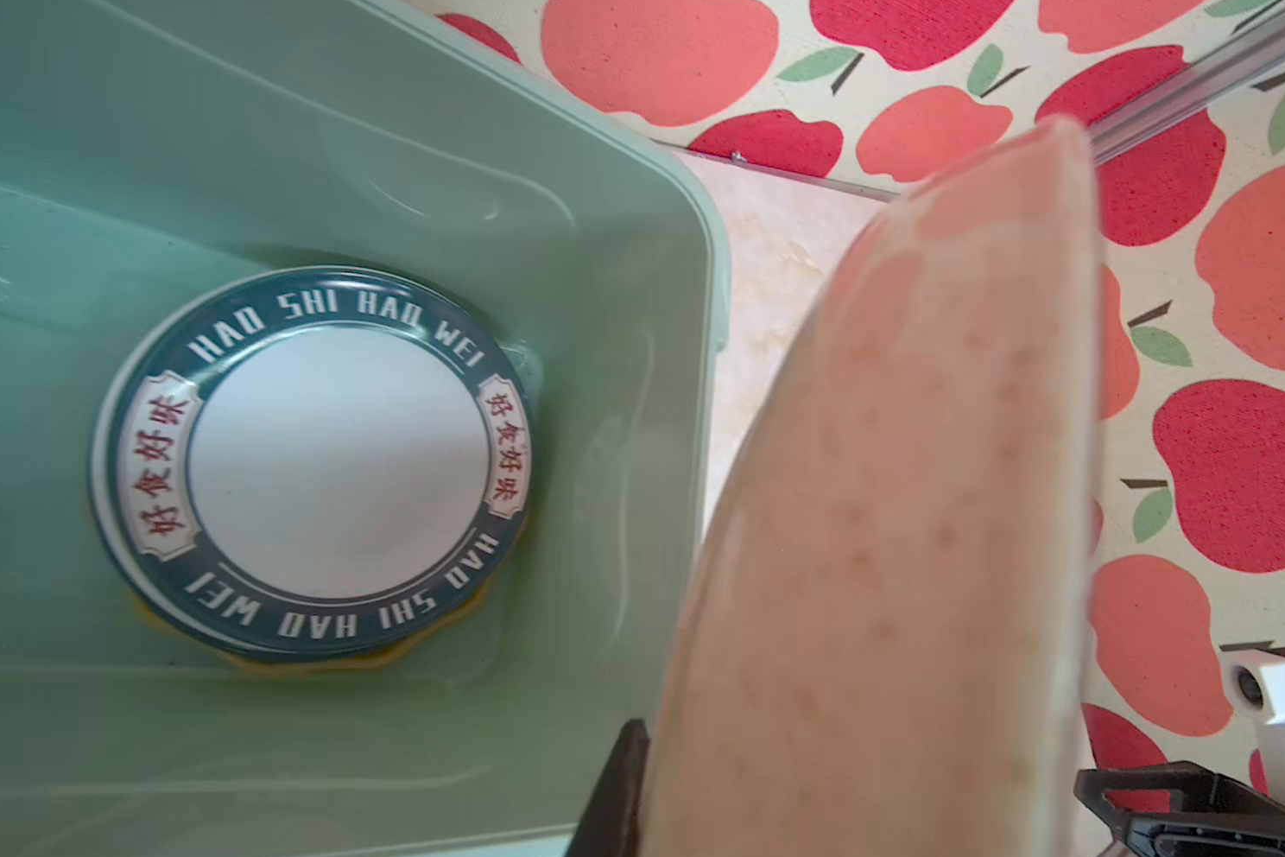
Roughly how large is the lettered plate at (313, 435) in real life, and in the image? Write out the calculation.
Real size ≈ 17.9 cm
Edge pixels: (277, 271), (345, 655)
Size in pixels = √((345 − 277)² + (655 − 271)²) = 390 px
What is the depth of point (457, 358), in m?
0.334
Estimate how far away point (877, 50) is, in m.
0.490
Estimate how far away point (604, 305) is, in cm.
31.5
